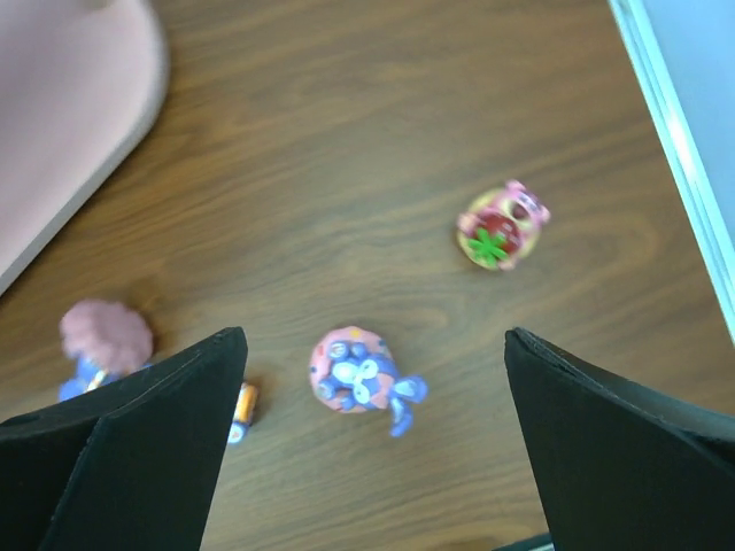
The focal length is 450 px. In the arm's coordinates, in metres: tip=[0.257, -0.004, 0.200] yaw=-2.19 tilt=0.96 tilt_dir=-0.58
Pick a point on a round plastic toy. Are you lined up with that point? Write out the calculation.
Round plastic toy: at (496, 227)
Where the gripper would land if it went straight down: (389, 328)
Offset right in the image ≈ 0.069 m
Offset up in the image ≈ 0.063 m
Image right, in the arm's axes = (cos(yaw), sin(yaw)) = (cos(-2.19), sin(-2.19)) = (-0.580, -0.814)
Image up, in the arm's axes = (-sin(yaw), cos(yaw)) = (0.814, -0.580)
Move = offset right × image right + offset up × image up = 0.069 × (-0.580, -0.814) + 0.063 × (0.814, -0.580) = (0.011, -0.093) m
New position = tip + move = (0.257, -0.004) + (0.011, -0.093) = (0.268, -0.097) m
Length of the move = √(0.011² + (-0.093)²) = 0.094 m
Lined up (within 0.02 m)? 0.094 ≥ 0.02, so no
